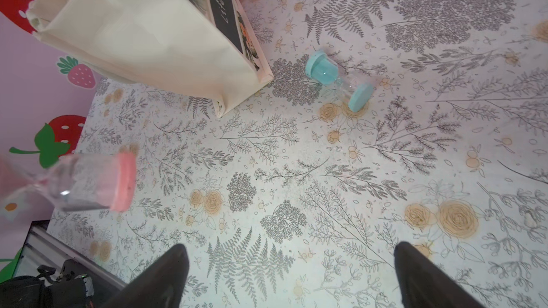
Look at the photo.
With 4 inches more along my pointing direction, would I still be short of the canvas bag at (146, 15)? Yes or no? yes
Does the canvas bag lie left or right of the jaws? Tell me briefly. left
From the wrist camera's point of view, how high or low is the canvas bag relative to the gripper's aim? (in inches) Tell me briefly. A correction of 3.8 inches up.
